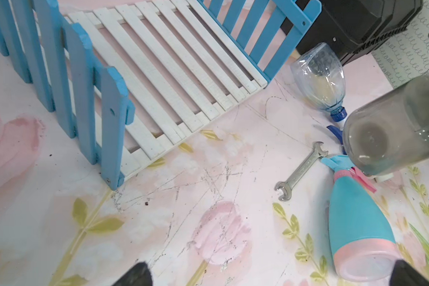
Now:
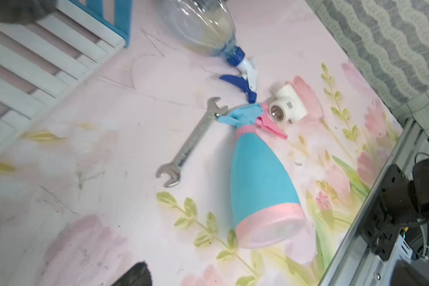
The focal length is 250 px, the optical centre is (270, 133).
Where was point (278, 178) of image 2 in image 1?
[379, 218]
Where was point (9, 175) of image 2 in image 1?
[189, 154]
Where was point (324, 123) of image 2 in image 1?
[403, 191]
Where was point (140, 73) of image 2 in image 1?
[271, 108]
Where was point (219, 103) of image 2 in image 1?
[322, 147]
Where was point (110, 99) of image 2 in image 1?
[251, 122]
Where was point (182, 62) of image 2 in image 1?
[298, 109]
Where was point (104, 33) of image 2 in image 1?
[256, 76]
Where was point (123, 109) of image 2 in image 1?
[258, 131]
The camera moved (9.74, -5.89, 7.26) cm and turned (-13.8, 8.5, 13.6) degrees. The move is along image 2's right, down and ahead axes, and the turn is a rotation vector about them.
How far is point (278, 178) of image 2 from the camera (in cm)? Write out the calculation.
Match in image 1: (379, 218)
Lens distortion: small, but non-square pixels can throw off triangulation
Depth: about 29.7 cm
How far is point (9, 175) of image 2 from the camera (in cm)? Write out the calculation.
Match in image 1: (189, 154)
Lens distortion: small
Corrected for the turn = (189, 154) rotated by (13.8, -8.5, -13.6) degrees = (146, 118)
Parallax in x = 146 - 9 = 137 px
Pixels from centre = 146 - 270 = -124 px
Depth = (focal length * move right - pixels from centre * move ahead) / parallax = (250 * 9.74 - (-124) * 7.26) / 137 = (2435 - (-900.24)) / 137 = 3335.24 / 137 = 24.3 cm
